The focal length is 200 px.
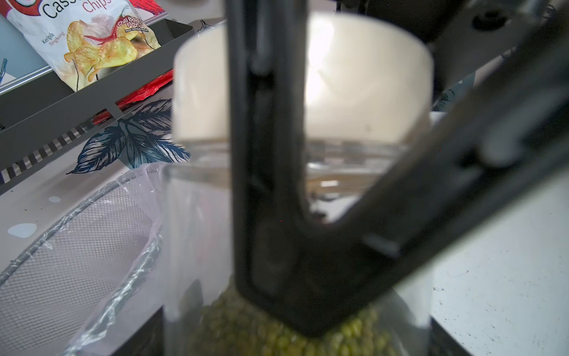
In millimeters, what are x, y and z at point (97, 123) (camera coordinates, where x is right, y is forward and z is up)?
(-300, 322, 76)

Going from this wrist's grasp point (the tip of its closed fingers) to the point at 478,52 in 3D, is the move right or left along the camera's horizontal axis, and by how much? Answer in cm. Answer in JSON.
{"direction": "right", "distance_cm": 6.7}

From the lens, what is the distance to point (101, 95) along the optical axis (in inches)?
12.15

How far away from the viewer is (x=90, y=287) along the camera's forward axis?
27.6 centimetres

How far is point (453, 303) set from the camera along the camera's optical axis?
0.272m

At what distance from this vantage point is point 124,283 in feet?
0.445

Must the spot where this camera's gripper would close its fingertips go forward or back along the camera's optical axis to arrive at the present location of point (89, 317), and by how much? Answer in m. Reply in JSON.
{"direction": "forward", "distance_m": 0.030}

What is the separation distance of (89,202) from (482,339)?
1.753 ft

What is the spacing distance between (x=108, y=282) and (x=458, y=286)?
19.93 inches

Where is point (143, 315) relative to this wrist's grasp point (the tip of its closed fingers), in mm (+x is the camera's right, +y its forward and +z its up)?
(-97, 43, -42)

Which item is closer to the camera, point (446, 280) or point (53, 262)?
point (53, 262)

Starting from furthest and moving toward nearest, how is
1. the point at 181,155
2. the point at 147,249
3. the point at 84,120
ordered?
the point at 181,155, the point at 84,120, the point at 147,249

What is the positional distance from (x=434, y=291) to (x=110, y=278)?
0.475m

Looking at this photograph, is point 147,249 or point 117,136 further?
point 117,136

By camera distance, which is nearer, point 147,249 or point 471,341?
point 147,249

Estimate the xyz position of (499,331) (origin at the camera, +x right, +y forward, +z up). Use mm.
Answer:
(262, 241, -178)

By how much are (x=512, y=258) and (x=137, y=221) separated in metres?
0.553

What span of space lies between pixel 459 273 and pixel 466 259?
0.025 meters

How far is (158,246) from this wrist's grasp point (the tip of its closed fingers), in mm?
112

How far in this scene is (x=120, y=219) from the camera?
0.300 metres

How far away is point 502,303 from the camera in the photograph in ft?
0.837

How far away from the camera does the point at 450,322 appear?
0.858 feet

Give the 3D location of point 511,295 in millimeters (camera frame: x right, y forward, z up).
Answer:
(296, 258, -147)

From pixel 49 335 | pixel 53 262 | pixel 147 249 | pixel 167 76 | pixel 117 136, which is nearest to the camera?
pixel 147 249

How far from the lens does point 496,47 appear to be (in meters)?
0.064

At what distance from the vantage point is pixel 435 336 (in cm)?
6.1

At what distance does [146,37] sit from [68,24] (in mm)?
106
